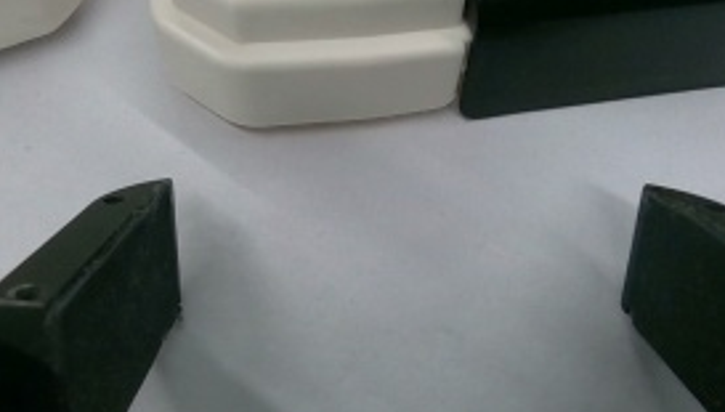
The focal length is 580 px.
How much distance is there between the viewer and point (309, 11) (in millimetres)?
94

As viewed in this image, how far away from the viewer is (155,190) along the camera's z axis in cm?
8.0

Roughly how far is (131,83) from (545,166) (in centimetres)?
8.7

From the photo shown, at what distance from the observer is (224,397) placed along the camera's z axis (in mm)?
95

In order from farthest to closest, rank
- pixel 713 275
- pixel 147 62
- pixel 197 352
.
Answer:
pixel 147 62 > pixel 197 352 > pixel 713 275

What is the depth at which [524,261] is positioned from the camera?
0.106 meters

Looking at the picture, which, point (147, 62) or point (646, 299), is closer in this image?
point (646, 299)

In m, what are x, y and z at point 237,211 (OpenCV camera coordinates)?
(-0.024, 0.001, 0.108)

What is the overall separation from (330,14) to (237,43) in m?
0.017

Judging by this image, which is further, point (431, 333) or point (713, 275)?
point (431, 333)

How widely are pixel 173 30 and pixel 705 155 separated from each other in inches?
4.15

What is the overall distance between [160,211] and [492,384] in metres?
0.059

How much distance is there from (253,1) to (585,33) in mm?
59

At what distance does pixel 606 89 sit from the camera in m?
0.117

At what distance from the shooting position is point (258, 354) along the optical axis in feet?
0.321

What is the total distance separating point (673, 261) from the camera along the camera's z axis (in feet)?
0.258

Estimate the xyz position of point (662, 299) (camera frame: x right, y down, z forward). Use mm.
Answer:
(41, 13, 81)

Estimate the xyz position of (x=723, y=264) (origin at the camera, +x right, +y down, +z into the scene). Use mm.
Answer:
(43, 7, 70)

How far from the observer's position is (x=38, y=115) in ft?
0.378

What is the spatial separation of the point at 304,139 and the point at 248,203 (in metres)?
0.017

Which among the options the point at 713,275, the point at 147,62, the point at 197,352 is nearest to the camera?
the point at 713,275

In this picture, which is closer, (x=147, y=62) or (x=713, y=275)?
(x=713, y=275)

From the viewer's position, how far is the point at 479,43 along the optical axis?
10.1 cm
